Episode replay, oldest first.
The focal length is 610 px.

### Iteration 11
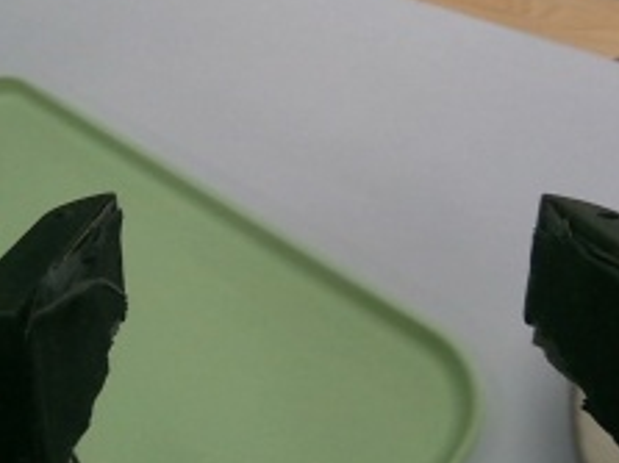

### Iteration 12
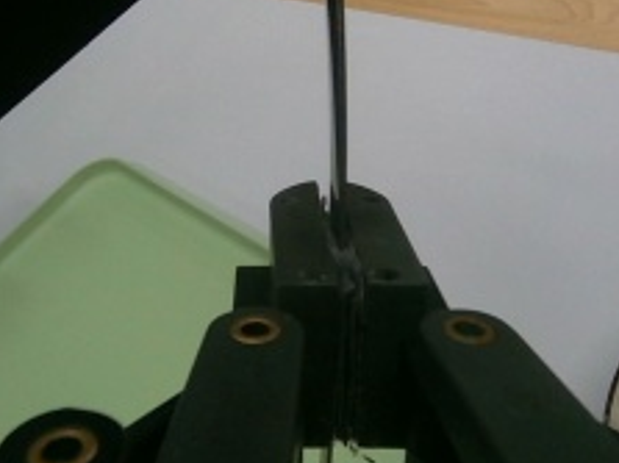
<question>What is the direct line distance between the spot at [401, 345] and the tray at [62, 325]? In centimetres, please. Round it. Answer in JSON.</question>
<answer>{"value_cm": 36}</answer>
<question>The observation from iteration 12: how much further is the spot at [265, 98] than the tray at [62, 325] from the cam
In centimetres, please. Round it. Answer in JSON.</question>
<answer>{"value_cm": 8}</answer>
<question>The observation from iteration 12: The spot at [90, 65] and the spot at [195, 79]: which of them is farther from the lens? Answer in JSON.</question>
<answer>{"value": "spot at [90, 65]"}</answer>
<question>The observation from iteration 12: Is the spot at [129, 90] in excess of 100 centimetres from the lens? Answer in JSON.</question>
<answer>{"value": false}</answer>
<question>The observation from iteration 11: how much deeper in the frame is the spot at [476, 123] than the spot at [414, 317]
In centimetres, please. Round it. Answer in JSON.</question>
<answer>{"value_cm": 9}</answer>
